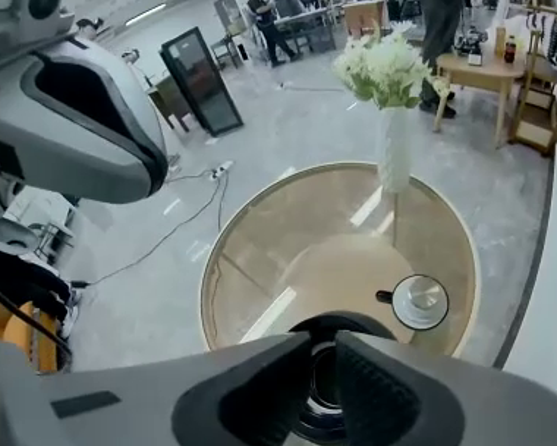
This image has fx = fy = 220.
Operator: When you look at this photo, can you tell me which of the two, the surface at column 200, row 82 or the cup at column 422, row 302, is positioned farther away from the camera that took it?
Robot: The surface at column 200, row 82
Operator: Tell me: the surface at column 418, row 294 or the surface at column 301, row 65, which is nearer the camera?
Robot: The surface at column 418, row 294
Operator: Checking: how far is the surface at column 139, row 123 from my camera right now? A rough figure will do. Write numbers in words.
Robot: One hundred millimetres
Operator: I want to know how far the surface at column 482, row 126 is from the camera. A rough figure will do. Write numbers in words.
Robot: One thousand twenty-three millimetres
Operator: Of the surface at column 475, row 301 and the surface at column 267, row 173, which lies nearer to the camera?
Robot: The surface at column 475, row 301
